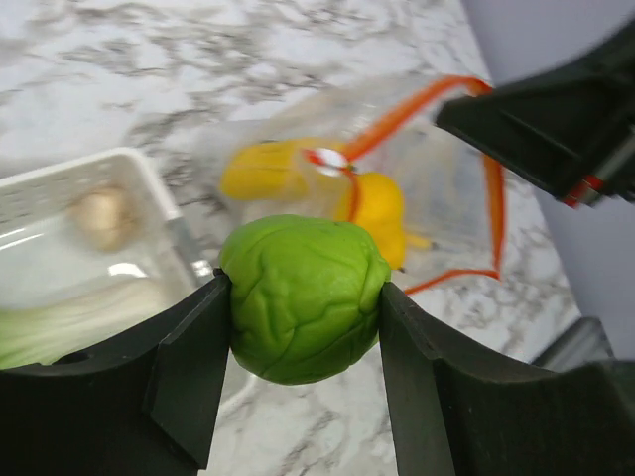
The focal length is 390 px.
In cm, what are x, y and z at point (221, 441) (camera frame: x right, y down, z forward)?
(-9.2, 18.5, 35.9)

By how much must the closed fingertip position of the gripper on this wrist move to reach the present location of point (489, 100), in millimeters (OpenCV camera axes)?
(101, -98, 67)

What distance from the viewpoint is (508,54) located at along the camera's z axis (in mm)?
745

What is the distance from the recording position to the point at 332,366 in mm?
131

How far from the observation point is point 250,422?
1.233 ft

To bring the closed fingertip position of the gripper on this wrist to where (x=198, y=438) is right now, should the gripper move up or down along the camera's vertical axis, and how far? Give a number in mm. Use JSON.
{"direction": "down", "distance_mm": 35}

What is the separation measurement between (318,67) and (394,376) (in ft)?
1.62

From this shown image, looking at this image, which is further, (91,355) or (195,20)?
(195,20)

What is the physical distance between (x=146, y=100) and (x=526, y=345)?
646 millimetres

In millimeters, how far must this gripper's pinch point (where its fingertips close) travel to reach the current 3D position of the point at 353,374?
330

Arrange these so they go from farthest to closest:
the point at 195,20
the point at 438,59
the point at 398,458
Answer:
the point at 438,59 → the point at 195,20 → the point at 398,458

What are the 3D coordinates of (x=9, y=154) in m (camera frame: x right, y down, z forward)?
(-0.258, -0.074, 0.319)

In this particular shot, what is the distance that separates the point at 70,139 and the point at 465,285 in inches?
20.75

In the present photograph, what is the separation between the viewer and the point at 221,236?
0.40 metres

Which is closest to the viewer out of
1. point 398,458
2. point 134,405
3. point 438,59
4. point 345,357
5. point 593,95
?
point 134,405

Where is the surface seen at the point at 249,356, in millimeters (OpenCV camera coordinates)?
(-23, 38, 129)

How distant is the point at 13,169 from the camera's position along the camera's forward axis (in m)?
0.32

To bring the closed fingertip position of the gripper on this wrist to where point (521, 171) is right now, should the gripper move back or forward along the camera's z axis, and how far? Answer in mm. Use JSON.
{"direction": "forward", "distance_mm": 74}

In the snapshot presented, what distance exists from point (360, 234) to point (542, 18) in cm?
77.3

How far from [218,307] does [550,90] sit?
0.655 ft

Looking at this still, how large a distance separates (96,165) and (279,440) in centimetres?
30.2

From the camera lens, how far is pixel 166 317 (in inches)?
3.99

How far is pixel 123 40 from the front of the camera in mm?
390

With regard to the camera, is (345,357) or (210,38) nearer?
(345,357)

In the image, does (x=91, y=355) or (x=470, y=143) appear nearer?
(x=91, y=355)

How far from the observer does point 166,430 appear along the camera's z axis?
0.08m

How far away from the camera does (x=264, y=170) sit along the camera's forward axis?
1.085ft
